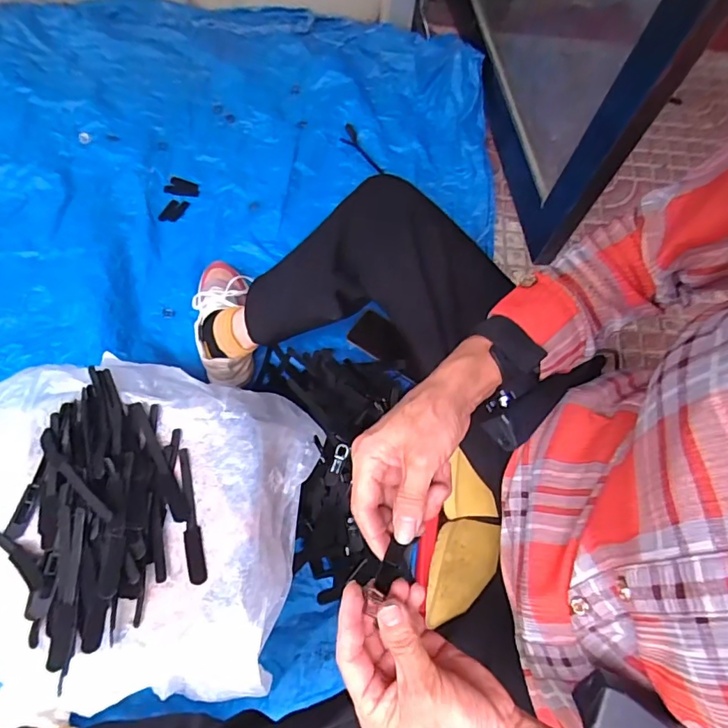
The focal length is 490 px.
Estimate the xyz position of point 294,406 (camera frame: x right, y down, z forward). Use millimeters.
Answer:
(-99, 61, 691)

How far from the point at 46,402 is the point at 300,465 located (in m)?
0.31

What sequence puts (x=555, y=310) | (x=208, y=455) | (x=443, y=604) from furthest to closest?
1. (x=208, y=455)
2. (x=443, y=604)
3. (x=555, y=310)

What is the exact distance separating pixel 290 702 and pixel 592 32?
161.6 cm

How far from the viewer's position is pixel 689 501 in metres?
0.23

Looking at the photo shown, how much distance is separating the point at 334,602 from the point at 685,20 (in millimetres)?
845

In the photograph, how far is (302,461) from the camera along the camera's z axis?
638 mm

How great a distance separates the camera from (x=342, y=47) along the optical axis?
1187 mm

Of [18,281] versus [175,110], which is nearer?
[18,281]

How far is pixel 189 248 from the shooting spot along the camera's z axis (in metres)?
0.96

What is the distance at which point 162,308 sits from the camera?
900 mm

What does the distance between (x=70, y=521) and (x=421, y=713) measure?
1.304 feet

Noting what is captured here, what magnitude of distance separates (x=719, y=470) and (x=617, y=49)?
4.597 feet

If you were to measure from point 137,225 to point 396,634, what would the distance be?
2.975 ft

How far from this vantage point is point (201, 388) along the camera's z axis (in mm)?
589

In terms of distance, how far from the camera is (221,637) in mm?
498

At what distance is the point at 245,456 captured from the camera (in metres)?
0.55

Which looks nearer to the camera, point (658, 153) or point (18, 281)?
point (18, 281)

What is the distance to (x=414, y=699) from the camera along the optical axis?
0.28m

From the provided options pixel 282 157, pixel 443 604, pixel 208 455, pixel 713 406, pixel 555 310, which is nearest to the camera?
pixel 713 406

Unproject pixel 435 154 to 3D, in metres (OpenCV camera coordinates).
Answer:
(0.152, -0.451, 1.077)

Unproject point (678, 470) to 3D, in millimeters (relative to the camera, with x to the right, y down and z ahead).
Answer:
(149, 51, 238)

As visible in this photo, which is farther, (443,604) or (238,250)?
(238,250)
